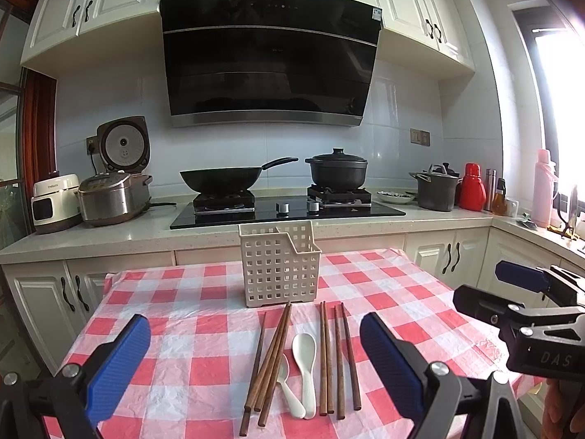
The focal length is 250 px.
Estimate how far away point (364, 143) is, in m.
1.231
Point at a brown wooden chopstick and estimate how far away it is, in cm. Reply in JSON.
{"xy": [346, 330], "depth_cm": 39.3}
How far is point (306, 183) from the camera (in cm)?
126.6
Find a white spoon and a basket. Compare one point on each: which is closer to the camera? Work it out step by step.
White spoon: pixel (303, 341), depth: about 36.1 cm
Basket: pixel (280, 255), depth: about 45.5 cm
Comparison: 36.1 < 45.5
Answer: white spoon
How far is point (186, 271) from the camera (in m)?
0.663
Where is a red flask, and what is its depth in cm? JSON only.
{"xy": [467, 202], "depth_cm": 93.1}
